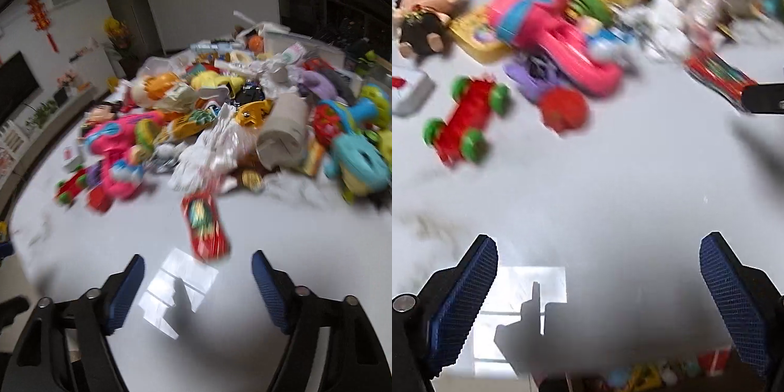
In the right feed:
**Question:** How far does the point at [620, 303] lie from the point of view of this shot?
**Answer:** 17.6 cm

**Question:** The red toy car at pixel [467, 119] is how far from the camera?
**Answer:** 20.1 cm

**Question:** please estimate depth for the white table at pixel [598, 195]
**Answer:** 20.1 cm

